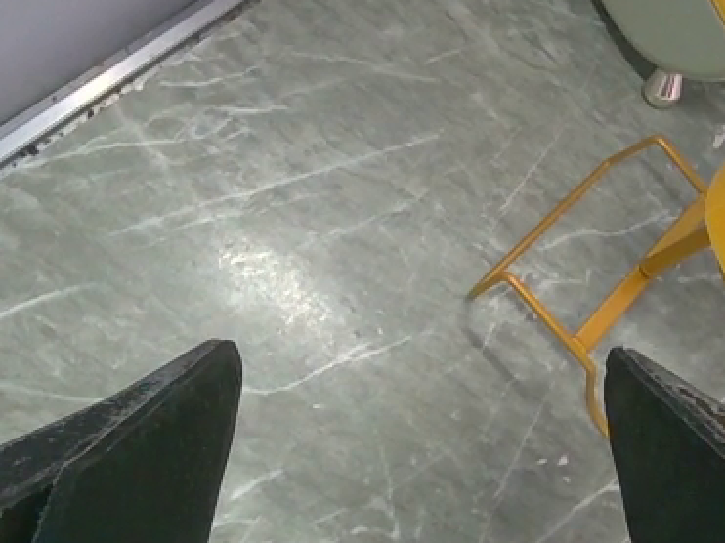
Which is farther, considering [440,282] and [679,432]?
[440,282]

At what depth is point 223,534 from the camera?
357 millimetres

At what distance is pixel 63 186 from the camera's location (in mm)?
393

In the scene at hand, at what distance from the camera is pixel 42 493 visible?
3.21 inches

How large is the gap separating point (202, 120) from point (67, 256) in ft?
0.34

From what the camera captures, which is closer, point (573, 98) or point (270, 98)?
point (270, 98)

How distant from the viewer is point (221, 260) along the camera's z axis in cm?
40.2

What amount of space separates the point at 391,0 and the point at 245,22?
0.327 feet

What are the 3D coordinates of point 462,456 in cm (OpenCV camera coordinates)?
(5.3, 9.8, 40.2)

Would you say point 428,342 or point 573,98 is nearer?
point 428,342

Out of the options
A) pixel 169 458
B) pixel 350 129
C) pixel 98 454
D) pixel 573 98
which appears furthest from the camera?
pixel 573 98

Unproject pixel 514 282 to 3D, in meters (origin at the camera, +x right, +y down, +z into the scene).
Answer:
(0.088, 0.006, 0.435)

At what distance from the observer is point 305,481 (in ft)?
1.23

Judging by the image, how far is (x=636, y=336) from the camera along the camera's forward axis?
0.46 meters

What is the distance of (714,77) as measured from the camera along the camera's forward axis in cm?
46.3

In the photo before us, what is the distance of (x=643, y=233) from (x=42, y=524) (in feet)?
1.53

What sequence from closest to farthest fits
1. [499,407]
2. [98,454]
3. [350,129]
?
[98,454] < [499,407] < [350,129]

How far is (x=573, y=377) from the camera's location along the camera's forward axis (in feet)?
1.44

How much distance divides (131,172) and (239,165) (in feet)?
0.18

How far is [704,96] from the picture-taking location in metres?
0.55

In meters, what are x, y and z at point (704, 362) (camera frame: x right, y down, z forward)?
(0.218, 0.058, 0.468)

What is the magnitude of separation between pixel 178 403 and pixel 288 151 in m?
0.33

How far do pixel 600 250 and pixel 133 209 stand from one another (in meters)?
0.28
